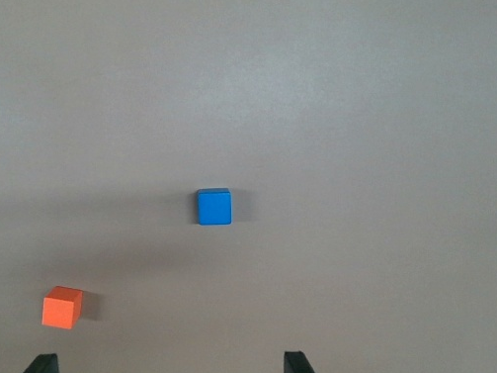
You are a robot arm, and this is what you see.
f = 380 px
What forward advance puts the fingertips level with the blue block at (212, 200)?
42.2 cm
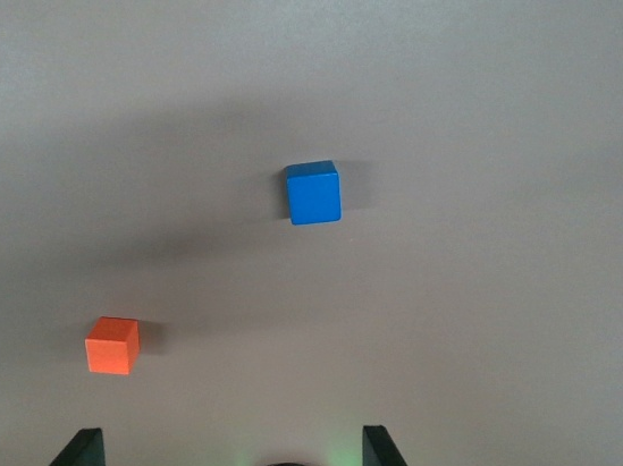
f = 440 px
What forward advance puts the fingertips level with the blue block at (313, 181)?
27.1 cm
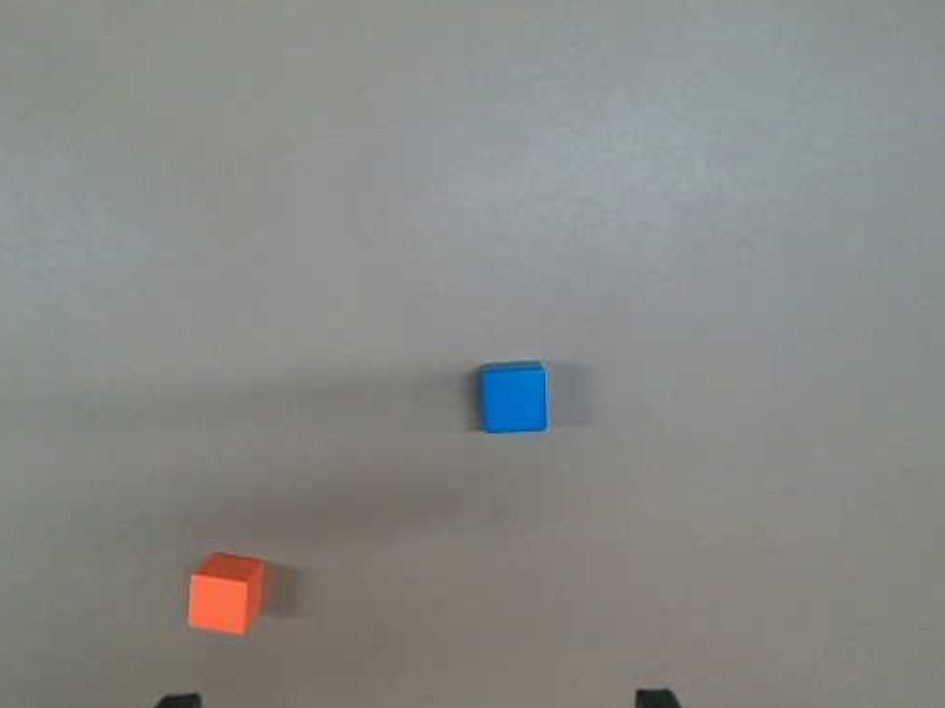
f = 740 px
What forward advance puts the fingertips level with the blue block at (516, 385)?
41.6 cm
